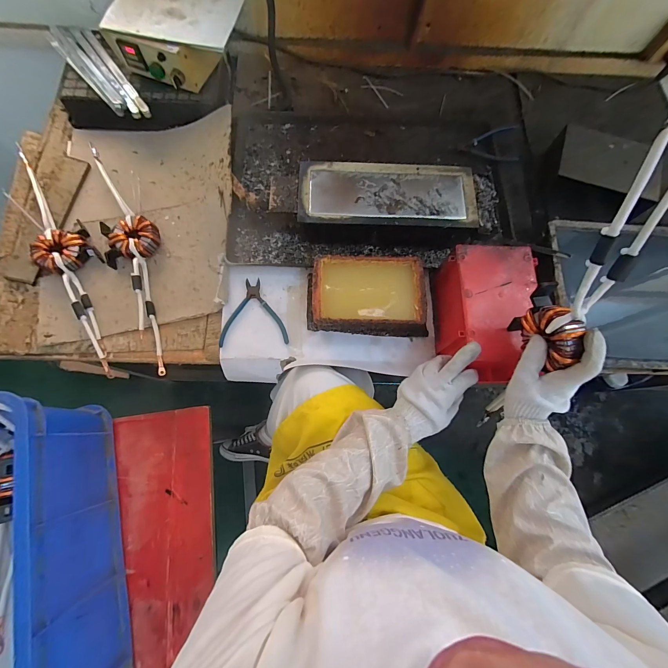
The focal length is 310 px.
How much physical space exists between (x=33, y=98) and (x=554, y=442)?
1.794 m

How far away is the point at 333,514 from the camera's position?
0.370m

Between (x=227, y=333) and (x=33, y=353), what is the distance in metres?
0.382

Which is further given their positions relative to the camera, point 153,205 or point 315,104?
point 315,104

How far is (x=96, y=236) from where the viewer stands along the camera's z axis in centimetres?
66.8

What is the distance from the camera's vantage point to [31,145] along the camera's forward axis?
0.705 metres

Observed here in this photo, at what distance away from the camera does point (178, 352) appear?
615 millimetres

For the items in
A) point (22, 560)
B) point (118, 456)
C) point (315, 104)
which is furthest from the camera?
point (315, 104)

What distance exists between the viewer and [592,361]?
0.370 metres

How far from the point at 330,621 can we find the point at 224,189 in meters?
0.710

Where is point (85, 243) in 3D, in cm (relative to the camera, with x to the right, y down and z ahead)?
(-51.2, -18.6, 64.3)

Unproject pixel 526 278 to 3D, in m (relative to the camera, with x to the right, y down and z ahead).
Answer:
(0.322, -0.093, 0.522)

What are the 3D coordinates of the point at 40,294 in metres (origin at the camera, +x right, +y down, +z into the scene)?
(-0.588, -0.078, 0.628)

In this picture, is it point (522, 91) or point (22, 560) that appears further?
point (522, 91)

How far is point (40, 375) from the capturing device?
4.400 feet

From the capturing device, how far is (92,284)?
0.644 metres

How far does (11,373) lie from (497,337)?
182.9 cm

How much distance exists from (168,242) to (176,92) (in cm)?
34.9

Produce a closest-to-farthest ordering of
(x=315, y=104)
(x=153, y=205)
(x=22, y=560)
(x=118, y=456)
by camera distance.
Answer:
1. (x=22, y=560)
2. (x=118, y=456)
3. (x=153, y=205)
4. (x=315, y=104)

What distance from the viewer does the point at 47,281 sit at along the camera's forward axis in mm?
628

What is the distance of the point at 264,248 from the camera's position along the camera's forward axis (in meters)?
0.650

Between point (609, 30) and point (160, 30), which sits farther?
point (609, 30)

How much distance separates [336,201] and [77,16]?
83.2 centimetres
